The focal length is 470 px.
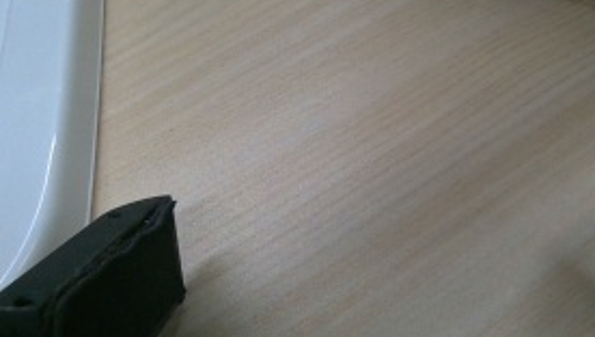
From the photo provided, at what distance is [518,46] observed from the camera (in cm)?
12.6

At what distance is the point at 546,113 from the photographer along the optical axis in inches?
4.51

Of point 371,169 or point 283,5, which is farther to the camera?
point 283,5

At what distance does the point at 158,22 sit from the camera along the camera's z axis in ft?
0.467

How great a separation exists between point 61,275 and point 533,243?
3.56 inches

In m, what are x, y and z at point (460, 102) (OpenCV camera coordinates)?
(0.043, -0.017, 0.119)

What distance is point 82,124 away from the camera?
4.96 inches

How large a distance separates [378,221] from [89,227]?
0.058m

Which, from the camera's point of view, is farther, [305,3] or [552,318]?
[305,3]

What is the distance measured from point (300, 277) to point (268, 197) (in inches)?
0.82

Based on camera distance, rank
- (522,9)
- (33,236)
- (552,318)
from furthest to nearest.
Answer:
(522,9) > (33,236) > (552,318)

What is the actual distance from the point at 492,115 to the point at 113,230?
9.1 cm

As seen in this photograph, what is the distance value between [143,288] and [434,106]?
81 millimetres

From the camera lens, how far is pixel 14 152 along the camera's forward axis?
0.125 m

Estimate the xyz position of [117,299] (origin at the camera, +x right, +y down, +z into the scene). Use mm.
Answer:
(-26, 19, 71)

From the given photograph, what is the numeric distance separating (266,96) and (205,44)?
0.026 meters

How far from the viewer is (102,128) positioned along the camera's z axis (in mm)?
126

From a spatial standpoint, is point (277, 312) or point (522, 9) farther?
point (522, 9)

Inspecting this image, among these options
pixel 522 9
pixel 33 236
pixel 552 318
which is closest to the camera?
pixel 552 318

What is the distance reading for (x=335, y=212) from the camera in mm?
108

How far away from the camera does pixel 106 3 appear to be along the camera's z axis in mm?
149

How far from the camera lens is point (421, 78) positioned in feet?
0.406

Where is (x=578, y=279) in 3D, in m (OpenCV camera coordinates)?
(0.061, 0.024, 0.094)
